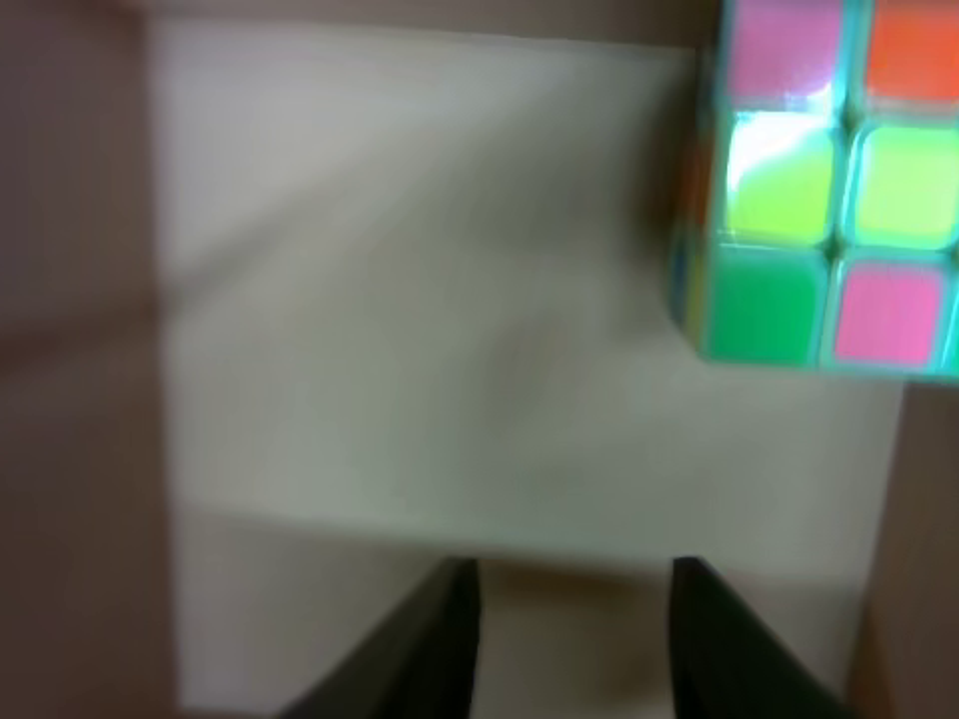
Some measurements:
Query: Is the 0.03 metres opening of the gripper too small for the colored cube at (782, 156)? Reply YES or NO.
Result: NO
Query: Please state how far the colour cube at (902, 162) has to travel left/right, up/down and forward/back, in directions relative to the camera, to get to the colored cube at (782, 156). (Unit: meters)
Result: 0.017 metres to the left, 0.001 metres up, 0.001 metres forward
